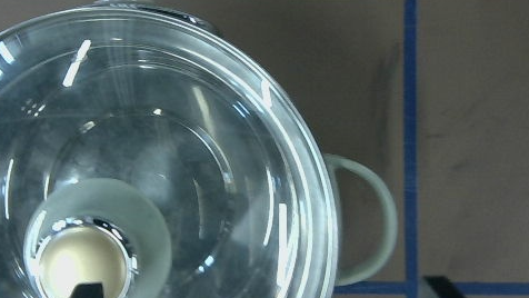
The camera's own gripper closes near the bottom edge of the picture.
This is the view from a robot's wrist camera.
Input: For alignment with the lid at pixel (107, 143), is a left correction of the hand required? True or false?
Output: true
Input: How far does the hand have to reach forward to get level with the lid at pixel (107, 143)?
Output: About 6.1 in.
